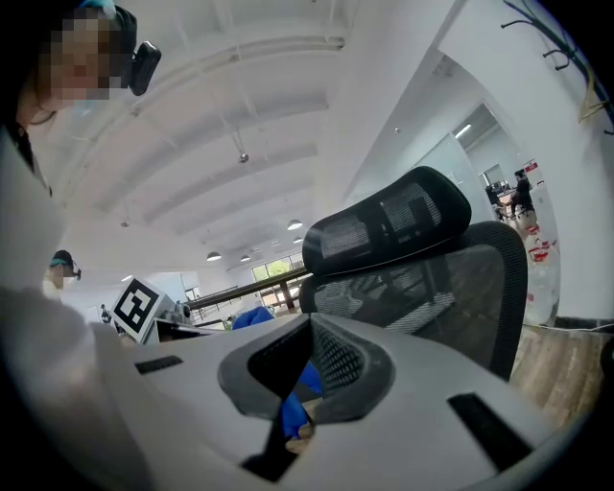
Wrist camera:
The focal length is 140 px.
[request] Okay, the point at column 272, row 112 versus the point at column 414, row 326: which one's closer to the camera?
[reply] point at column 414, row 326
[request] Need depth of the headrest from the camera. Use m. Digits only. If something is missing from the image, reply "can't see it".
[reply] 0.28
